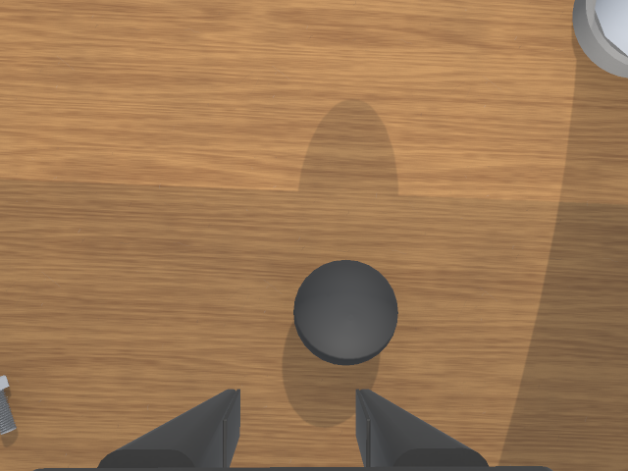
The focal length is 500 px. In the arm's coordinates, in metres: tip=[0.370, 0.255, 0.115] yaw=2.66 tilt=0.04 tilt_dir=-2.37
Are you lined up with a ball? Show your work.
Ball: pixel (345, 312)
Going straight down, the gripper lands at: (297, 333)
Error right in the image ~ 0.028 m
Error up in the image ~ 0.022 m
Image right, in the arm's axes = (cos(yaw), sin(yaw)) = (cos(2.66), sin(2.66)) = (-0.886, 0.463)
Image up, in the arm's axes = (-sin(yaw), cos(yaw)) = (-0.463, -0.886)
Move = error right * image right + error up * image up = 0.028 * (-0.886, 0.463) + 0.022 * (-0.463, -0.886) = (-0.035, -0.007) m
New position = tip + move = (0.370, 0.255) + (-0.035, -0.007) = (0.335, 0.248) m
Distance to move = sqrt((-0.035)**2 + (-0.007)**2) = 0.036 m
Lined up (within 0.02 m)? 0.036 >= 0.02, so no
